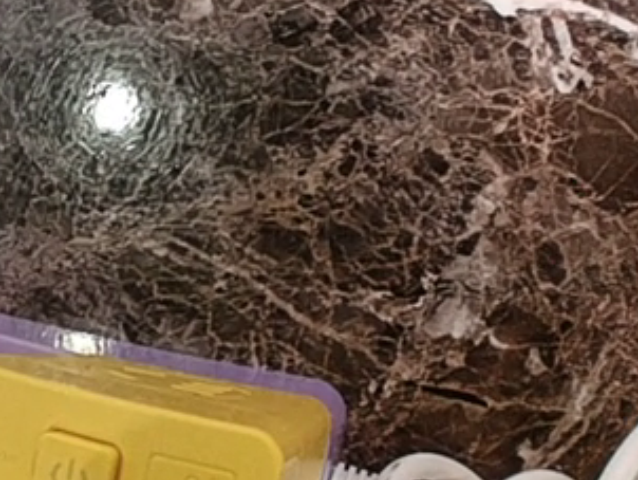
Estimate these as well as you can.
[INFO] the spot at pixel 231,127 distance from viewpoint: 8 inches
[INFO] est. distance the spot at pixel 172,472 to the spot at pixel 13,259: 5 inches
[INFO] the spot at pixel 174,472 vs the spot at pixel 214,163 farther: the spot at pixel 214,163
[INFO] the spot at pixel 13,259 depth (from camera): 8 inches
